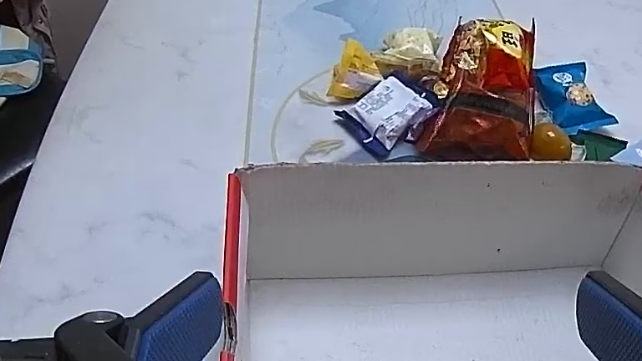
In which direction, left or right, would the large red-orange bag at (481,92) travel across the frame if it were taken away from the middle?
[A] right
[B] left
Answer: A
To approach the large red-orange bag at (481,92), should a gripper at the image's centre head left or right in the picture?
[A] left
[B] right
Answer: B
